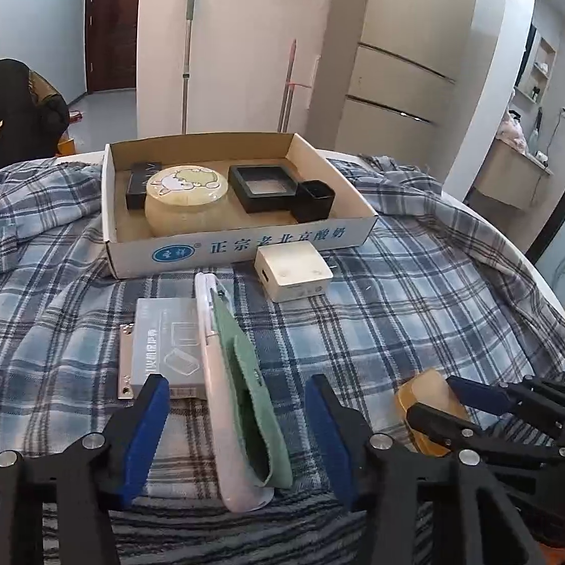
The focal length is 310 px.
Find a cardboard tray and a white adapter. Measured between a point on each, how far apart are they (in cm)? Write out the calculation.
Cardboard tray: at (238, 252), depth ≈ 24.3 cm
White adapter: at (293, 272), depth ≈ 22.8 cm
Gap in the image plane ≈ 4.5 cm
Depth gap = 24.3 - 22.8 = 1.5 cm
Straight-line distance = √(gap in the image plane² + depth gap²) = √(4.5² + 1.5²) = 4.7 cm
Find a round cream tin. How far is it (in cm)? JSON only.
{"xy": [184, 201], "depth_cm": 22.8}
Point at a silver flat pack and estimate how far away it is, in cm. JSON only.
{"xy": [161, 353], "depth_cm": 17.4}
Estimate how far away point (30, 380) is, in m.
0.166
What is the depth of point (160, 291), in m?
0.224
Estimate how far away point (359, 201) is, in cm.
28.2
